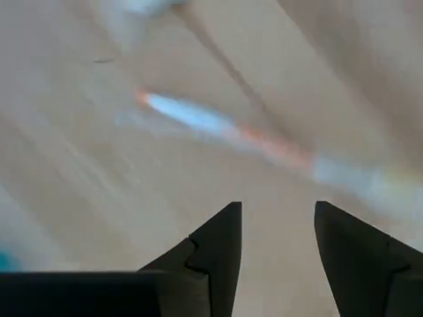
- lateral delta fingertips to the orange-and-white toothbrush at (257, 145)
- Left by 0.6cm
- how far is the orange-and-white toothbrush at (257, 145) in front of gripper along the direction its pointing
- 7.4cm
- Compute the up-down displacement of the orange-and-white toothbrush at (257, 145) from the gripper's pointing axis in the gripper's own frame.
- Up by 0.4cm
